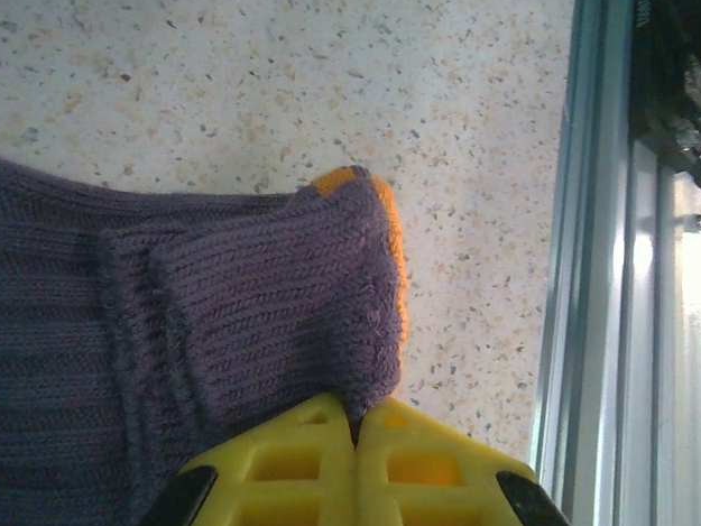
> Measure the straight-line distance from the socks at pixel (x=226, y=308) to the aluminium rail at pixel (x=596, y=286). In centimetres, please. Leave out the unit.
18.4
> how about the aluminium rail at pixel (x=596, y=286), is it farther than 30 cm from the camera
Return a boolean.
false
> Find the distance between the spot at pixel (x=9, y=323) and the spot at pixel (x=458, y=417). In centimetres, please. Leave out the unit.
12.9
> What is the true 3D distance from the spot at pixel (x=552, y=236) to the spot at pixel (x=273, y=135) in centimetres? Leave out the unit.
13.1
> Can you estimate how far the spot at pixel (x=323, y=414) is from the spot at pixel (x=418, y=248) in centimetres? Leave out the unit.
8.4
